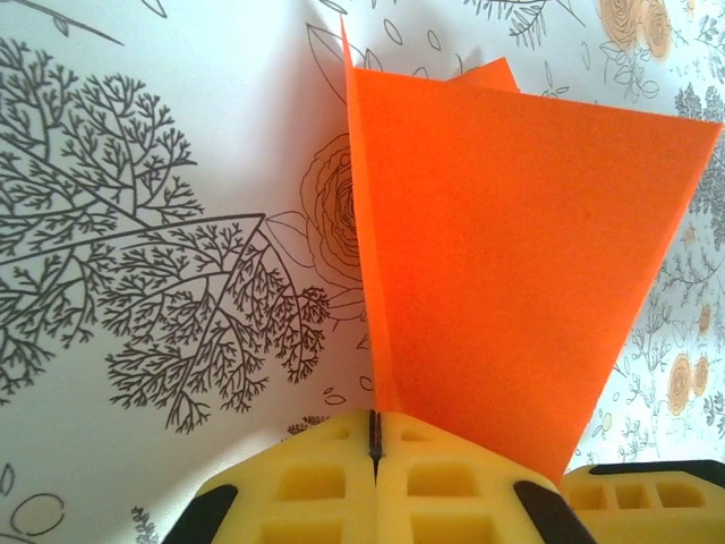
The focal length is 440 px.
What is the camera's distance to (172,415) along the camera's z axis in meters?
0.09

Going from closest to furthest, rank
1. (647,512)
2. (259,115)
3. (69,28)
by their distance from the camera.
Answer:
1. (69,28)
2. (259,115)
3. (647,512)

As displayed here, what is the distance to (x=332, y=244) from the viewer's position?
0.11m

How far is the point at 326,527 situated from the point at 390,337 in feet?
0.19

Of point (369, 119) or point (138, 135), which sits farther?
point (369, 119)

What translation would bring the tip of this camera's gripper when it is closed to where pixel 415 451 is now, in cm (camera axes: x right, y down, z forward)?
(0.6, -0.5, -2.1)

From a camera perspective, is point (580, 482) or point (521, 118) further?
point (580, 482)

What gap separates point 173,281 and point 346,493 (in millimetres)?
52

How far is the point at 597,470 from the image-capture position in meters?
0.14

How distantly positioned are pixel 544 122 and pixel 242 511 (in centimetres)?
9.8

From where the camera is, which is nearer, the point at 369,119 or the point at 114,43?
the point at 114,43

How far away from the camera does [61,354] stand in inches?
3.01

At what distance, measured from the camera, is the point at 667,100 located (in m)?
0.23

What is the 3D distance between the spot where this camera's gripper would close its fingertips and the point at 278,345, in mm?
30

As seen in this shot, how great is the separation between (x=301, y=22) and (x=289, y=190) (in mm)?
39

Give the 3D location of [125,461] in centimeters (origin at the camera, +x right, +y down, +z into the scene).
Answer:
(-4.6, 3.6, 8.4)

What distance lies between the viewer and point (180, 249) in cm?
8.8

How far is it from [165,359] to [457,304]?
0.225 ft

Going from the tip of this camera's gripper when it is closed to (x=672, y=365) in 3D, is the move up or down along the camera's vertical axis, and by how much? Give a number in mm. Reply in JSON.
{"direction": "down", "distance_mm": 21}

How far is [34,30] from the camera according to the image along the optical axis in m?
0.07

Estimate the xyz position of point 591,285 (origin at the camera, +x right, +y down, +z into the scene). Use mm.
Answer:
(55, 3, 108)

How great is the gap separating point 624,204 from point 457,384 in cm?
6.0

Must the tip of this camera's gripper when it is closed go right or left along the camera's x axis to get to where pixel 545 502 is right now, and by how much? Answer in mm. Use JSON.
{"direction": "right", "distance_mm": 22}

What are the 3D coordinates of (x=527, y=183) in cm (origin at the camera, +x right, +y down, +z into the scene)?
(3.8, -2.1, 10.3)

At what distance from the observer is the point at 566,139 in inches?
4.00

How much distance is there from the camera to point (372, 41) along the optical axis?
4.46 inches

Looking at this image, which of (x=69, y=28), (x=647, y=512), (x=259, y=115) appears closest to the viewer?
(x=69, y=28)
